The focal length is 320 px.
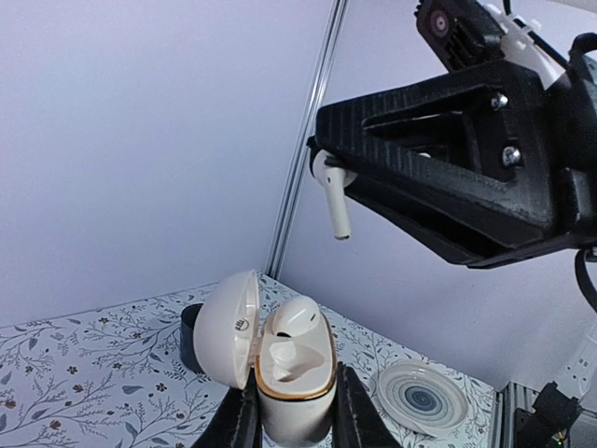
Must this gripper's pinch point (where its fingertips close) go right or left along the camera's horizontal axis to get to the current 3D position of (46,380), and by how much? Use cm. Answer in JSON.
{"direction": "left", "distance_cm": 35.6}

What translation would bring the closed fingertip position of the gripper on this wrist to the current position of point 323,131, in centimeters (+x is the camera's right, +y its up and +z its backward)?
(0.8, 7.9, -0.2)

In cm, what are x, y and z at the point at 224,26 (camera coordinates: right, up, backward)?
(-14.3, 38.7, -54.6)

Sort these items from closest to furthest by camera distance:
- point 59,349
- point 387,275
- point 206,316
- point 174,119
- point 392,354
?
point 206,316, point 59,349, point 174,119, point 392,354, point 387,275

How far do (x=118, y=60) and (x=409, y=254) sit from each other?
0.725 metres

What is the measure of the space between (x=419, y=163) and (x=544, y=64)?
9.6cm

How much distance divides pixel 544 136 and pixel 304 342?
3.92 inches

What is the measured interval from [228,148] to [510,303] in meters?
0.730

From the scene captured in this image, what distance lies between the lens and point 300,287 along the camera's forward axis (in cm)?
91.1

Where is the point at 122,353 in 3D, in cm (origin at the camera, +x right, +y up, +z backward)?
(-28.4, -21.8, -43.8)

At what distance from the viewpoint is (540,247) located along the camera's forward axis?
0.271 ft

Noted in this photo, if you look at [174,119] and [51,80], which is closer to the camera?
[51,80]

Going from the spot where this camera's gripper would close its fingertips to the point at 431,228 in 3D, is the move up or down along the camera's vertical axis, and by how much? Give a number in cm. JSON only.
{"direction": "up", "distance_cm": 4.9}

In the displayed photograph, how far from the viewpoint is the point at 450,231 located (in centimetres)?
10.9

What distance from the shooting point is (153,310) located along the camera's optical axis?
0.585 metres

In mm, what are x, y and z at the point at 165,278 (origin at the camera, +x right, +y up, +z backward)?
(-284, -128, -646)

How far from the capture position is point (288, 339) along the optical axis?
80 millimetres

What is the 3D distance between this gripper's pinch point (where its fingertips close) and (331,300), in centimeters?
78.6

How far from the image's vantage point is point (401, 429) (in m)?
0.419

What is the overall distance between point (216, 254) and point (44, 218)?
42.5 cm

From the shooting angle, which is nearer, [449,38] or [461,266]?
[449,38]

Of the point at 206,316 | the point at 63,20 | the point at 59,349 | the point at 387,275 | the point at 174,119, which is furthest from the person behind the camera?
the point at 387,275

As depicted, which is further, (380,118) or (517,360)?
(517,360)

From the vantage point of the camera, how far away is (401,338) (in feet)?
2.444

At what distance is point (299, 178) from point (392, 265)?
0.348 meters

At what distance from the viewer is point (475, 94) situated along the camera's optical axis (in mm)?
92

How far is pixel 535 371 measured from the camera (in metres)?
0.548
